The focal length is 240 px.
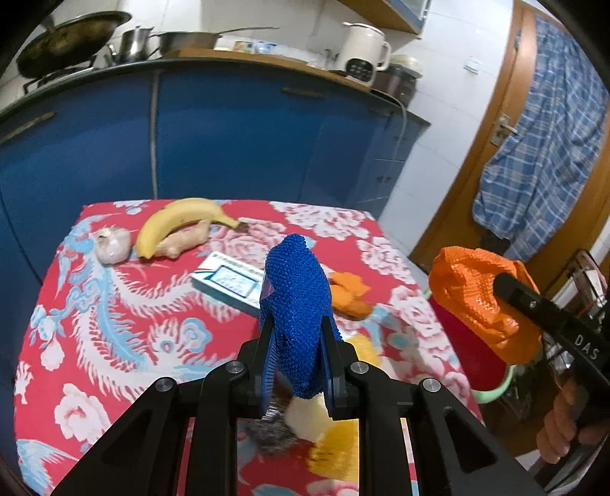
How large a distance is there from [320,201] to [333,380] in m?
0.87

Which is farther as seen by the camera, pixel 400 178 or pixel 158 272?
pixel 400 178

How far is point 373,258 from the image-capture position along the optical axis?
1.198 ft

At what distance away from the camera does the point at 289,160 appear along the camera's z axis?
25.54 inches

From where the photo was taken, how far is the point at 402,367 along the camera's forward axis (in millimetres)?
233

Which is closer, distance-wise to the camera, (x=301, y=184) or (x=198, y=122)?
(x=198, y=122)

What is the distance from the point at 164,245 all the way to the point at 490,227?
4.158ft

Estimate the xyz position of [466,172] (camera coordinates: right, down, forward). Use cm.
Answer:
(84.2, -44.6, 90.9)

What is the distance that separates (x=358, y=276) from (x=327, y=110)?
0.55 meters

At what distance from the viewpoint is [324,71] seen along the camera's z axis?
0.46 meters

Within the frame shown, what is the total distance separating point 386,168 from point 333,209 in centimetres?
79.0

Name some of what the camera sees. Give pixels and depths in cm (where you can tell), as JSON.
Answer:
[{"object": "table", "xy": [76, 324]}, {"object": "grey scourer", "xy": [270, 435], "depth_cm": 13.2}, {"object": "blue mesh wrap", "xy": [295, 289]}]

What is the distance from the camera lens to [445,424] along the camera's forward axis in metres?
0.04

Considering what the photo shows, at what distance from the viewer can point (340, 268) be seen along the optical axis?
32.9cm

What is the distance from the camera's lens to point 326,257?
339 mm

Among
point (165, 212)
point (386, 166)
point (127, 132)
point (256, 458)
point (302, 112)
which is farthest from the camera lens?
point (386, 166)

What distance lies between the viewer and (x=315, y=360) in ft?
0.33

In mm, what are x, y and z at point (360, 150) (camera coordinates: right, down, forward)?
(237, -432, 826)
